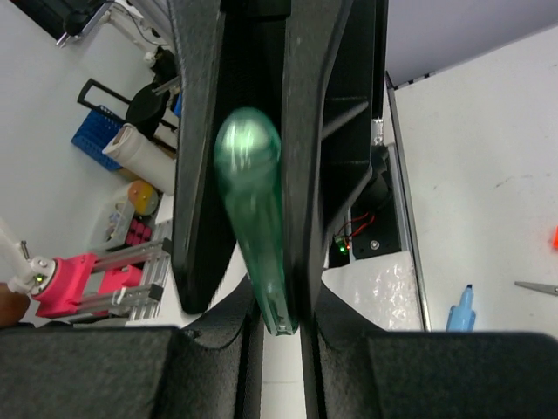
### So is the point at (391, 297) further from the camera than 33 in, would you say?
Nope.

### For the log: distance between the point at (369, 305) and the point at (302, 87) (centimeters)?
44.0 cm.

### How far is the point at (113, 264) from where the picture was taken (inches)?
33.2 in.

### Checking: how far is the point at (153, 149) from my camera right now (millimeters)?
792 mm.

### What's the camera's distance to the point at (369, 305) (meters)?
0.466 m.

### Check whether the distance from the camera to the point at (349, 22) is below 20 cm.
Yep.

